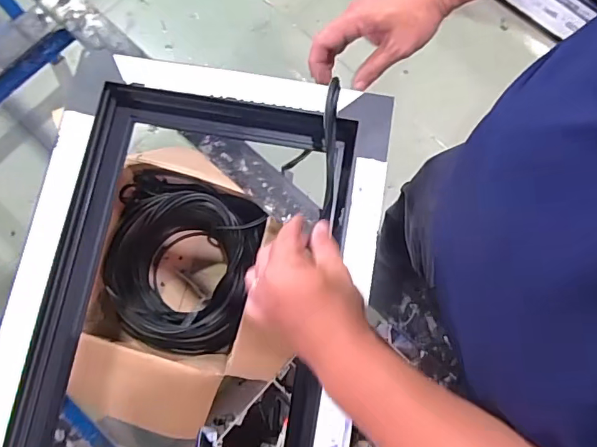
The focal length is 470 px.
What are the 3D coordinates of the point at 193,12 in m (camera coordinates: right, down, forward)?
(-0.338, -0.677, 1.511)

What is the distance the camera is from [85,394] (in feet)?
3.518

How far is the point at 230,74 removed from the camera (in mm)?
503

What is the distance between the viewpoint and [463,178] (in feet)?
1.075

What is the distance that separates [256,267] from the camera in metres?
0.452

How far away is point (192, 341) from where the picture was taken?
3.775 ft

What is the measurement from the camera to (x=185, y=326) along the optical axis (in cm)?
120.5

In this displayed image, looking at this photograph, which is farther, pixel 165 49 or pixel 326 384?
pixel 165 49

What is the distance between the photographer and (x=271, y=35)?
152.4cm

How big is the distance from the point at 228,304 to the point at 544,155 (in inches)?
38.30

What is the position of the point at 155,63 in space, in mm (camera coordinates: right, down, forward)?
(-154, -172, 507)

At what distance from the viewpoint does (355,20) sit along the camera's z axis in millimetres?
469

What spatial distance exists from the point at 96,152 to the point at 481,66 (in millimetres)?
1367

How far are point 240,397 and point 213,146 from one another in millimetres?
858

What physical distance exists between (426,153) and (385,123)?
3.273ft

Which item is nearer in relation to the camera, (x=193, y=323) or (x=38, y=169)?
(x=193, y=323)

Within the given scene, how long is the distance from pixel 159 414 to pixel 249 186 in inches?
31.93

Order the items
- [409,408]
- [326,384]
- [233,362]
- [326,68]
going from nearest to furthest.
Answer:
[409,408] < [326,384] < [326,68] < [233,362]

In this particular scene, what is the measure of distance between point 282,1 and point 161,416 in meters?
1.295

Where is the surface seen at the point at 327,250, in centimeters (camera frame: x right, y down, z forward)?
(2.7, 2.5, 43.9)

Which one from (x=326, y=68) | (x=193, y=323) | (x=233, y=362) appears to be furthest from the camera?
(x=193, y=323)

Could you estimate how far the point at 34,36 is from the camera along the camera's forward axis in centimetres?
57.3
